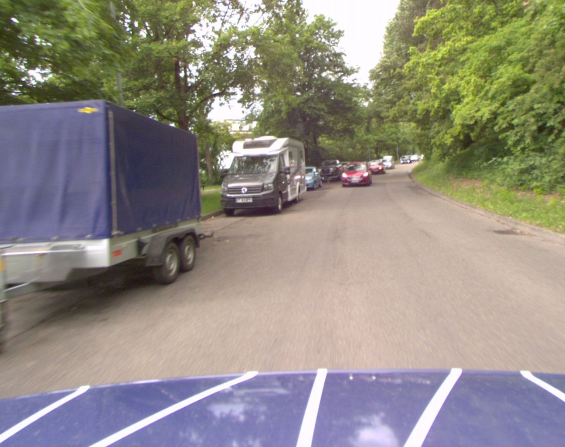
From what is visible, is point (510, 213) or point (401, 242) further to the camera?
point (510, 213)

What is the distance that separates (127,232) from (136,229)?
22 cm

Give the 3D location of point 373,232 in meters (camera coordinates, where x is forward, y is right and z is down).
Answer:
(9.73, 2.26, 0.21)

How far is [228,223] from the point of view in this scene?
13049 mm

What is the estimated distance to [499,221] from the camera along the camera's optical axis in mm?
9503

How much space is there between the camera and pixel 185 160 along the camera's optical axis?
23.2 feet

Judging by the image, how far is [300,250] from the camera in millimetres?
8225

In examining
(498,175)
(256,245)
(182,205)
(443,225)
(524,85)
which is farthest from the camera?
(498,175)

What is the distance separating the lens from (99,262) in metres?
4.64

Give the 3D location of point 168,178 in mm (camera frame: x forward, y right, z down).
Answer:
(6371, -1762, -718)

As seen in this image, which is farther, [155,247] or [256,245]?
[256,245]

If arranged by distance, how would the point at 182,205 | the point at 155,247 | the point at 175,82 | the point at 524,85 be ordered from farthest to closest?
the point at 175,82 > the point at 524,85 > the point at 182,205 > the point at 155,247

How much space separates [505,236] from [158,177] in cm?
729

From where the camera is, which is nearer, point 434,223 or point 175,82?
point 434,223

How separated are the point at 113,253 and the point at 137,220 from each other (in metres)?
0.52

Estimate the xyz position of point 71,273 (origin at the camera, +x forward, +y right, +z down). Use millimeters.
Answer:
(4670, -2263, 513)

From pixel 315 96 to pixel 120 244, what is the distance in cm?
2737

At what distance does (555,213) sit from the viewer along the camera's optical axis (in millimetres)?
8357

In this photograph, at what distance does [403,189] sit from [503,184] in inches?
419

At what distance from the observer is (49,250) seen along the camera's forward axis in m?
4.68

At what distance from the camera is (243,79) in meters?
18.1

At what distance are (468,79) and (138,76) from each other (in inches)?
484

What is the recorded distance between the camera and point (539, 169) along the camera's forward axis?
9.73 metres
